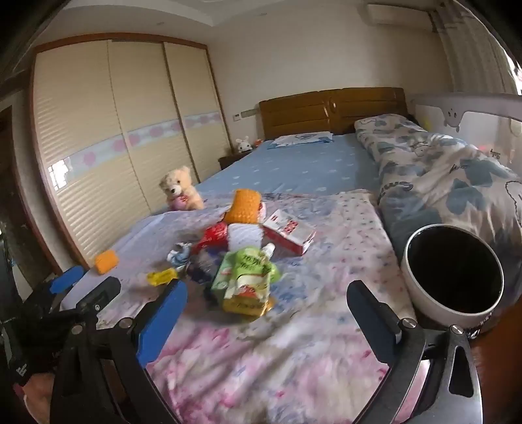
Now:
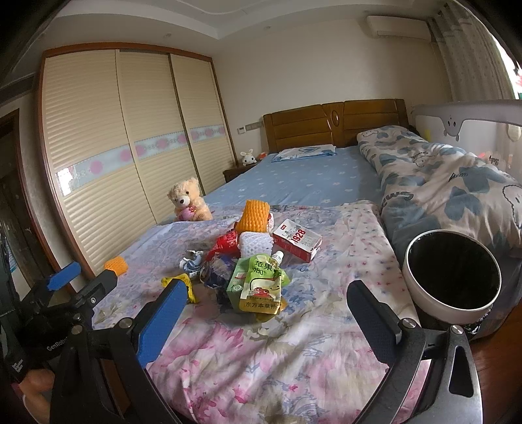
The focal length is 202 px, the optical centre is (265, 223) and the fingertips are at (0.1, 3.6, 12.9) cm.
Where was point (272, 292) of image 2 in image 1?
[259, 291]
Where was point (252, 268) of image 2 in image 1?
[239, 263]
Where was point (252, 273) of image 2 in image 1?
[239, 269]
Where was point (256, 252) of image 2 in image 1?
[244, 245]
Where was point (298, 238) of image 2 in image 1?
[289, 230]
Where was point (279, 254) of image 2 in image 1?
[270, 247]
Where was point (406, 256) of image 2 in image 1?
[405, 252]
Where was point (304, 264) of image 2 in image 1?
[296, 258]
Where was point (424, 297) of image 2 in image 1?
[423, 298]
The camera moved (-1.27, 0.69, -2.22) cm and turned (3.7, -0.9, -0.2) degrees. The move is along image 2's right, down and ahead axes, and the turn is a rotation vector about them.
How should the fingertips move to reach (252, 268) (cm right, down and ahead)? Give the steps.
In image 1: (239, 263)
Lens distortion: small
Without the rotation = (239, 263) rotated by (-3.7, 0.9, 0.2) degrees = (242, 277)
Parallax in x = 242 - 252 = -10 px
Pixels from centre = 242 - 265 = -23 px
Depth = (focal length * move right - pixels from centre * move ahead) / parallax = (202 * (-1.27) - (-23) * (-2.22)) / (-10) = (-256.54 - 51.06) / (-10) = -307.6 / (-10) = 30.8 cm
Right of the camera = (x - centre x) * depth / focal length = (252 - 265) * 30.8 / 202 = -2.0 cm
Down from the camera = (y - centre y) * depth / focal length = (268 - 223) * 30.8 / 202 = 6.9 cm
From the fingertips = (right, down, depth) - fingertips = (-2.0, 6.9, 30.8) - (0.1, 3.6, 12.9) = (-2.1, 3.3, 17.9) cm
Would closing now pinch that exact spot? no
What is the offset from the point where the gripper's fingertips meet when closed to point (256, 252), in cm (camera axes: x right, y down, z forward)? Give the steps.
In image 1: (244, 245)
Lens distortion: small
Without the rotation = (244, 245) rotated by (-3.7, 0.9, 0.2) degrees = (247, 258)
Parallax in x = 247 - 256 = -9 px, too small to triangulate
Estimated depth: about 33.5 cm
Right of the camera = (x - centre x) * depth / focal length = (256 - 265) * 33.5 / 202 = -1.5 cm
Down from the camera = (y - centre y) * depth / focal length = (252 - 223) * 33.5 / 202 = 4.8 cm
From the fingertips = (right, down, depth) - fingertips = (-1.5, 4.8, 33.5) - (0.1, 3.6, 12.9) = (-1.6, 1.2, 20.6) cm
Would closing now pinch that exact spot? no
